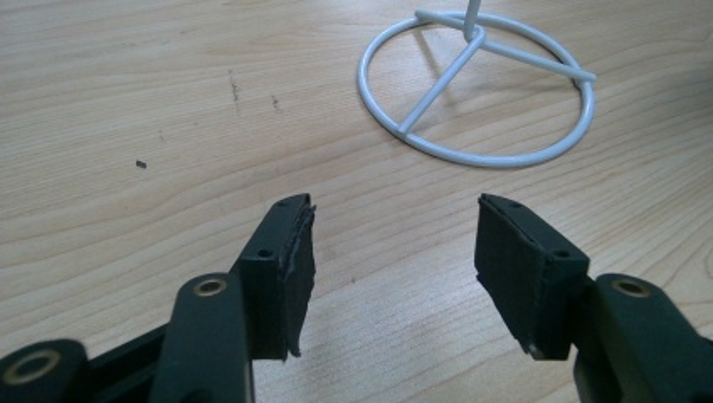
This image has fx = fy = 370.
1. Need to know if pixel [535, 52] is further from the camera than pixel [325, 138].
Yes.
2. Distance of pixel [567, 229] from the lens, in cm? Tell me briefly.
16.4 centimeters or so.
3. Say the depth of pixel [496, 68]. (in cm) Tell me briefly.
Depth: 22.7 centimeters.
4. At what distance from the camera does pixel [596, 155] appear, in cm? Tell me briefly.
That's 18.8 centimeters.
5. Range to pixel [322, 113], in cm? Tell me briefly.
Depth: 20.5 centimeters.
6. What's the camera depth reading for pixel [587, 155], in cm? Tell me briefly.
It's roughly 18.8 centimeters from the lens.
